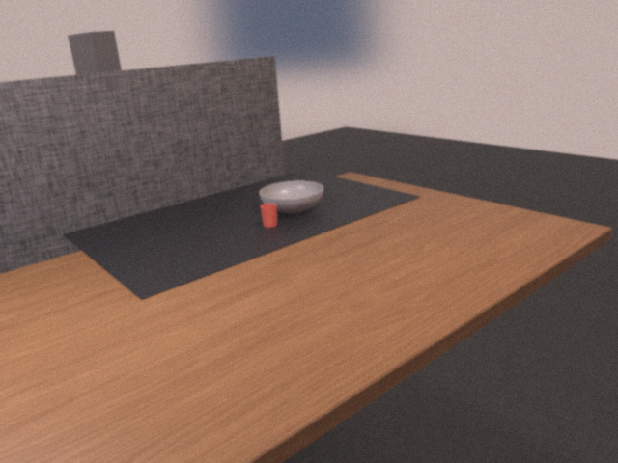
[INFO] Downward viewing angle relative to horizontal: 21 degrees
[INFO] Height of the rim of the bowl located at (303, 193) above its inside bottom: 4 cm
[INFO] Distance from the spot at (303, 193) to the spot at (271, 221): 17 cm
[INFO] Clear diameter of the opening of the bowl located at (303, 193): 14 cm
